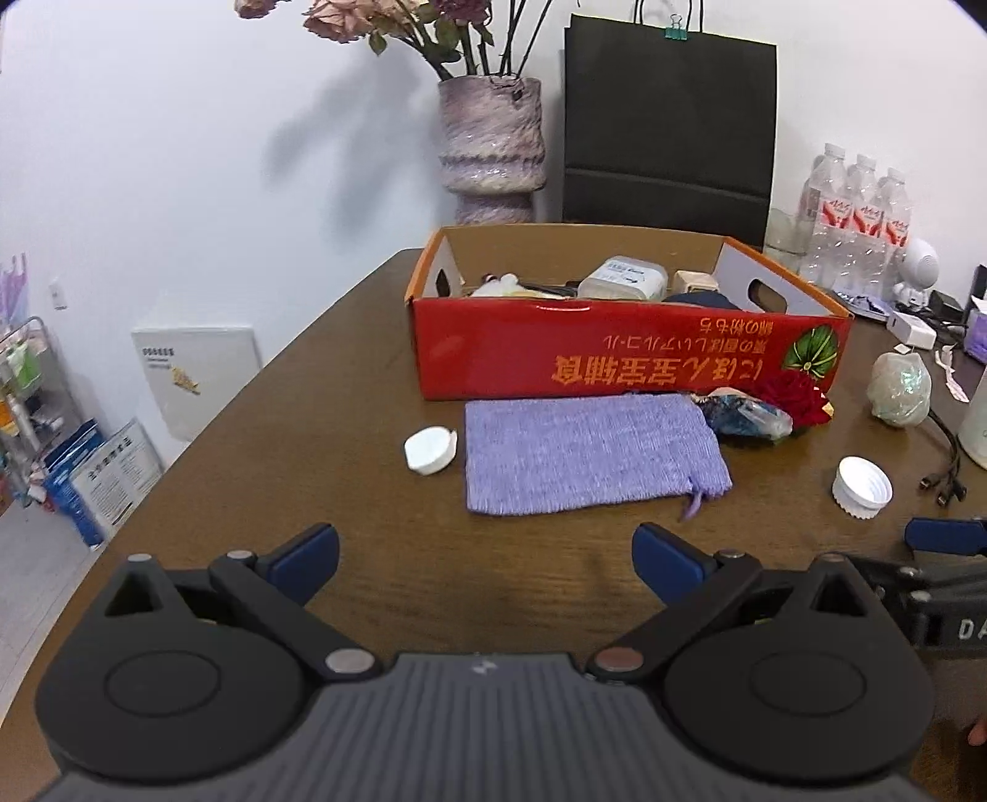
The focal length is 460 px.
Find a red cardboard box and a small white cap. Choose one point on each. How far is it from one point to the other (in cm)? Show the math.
Red cardboard box: pixel (630, 364), depth ≈ 28.9 cm
Small white cap: pixel (430, 451), depth ≈ 24.9 cm
Gap in the image plane ≈ 13.4 cm
Depth gap = 28.9 - 24.9 = 4.0 cm
Total distance = √(gap in the image plane² + depth gap²) = √(13.4² + 4.0²) = 14.0 cm
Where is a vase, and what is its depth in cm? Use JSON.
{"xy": [491, 148], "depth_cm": 46.5}
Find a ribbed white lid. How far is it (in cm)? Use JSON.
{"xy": [862, 488], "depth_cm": 19.9}
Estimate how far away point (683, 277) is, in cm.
43.0
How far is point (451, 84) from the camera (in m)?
0.43
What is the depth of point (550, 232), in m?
0.46
